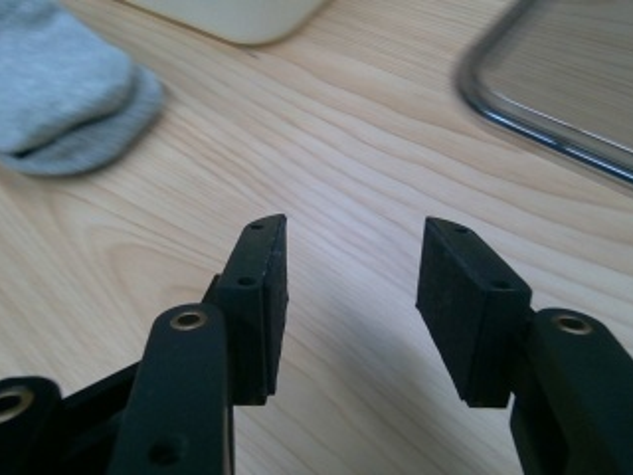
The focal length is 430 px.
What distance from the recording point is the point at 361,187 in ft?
0.513

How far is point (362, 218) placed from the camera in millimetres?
149

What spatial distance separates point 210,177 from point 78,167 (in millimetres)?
56

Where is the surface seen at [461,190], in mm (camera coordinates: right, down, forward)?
(51, -16, 150)

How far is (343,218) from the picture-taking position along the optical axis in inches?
5.91

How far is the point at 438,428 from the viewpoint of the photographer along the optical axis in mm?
112

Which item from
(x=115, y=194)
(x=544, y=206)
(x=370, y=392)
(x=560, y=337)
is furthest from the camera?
(x=115, y=194)

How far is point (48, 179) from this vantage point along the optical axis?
17.6cm

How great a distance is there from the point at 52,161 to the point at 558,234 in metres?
0.190

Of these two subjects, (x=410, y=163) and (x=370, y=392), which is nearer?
(x=370, y=392)

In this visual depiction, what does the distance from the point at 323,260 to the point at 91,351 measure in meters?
0.078

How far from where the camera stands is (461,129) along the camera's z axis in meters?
0.165

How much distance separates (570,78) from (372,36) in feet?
0.285

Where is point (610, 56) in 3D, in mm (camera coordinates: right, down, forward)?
(122, -75, 176)

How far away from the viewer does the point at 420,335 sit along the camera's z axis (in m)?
0.126

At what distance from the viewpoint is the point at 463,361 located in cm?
7.8

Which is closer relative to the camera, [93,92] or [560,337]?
[560,337]
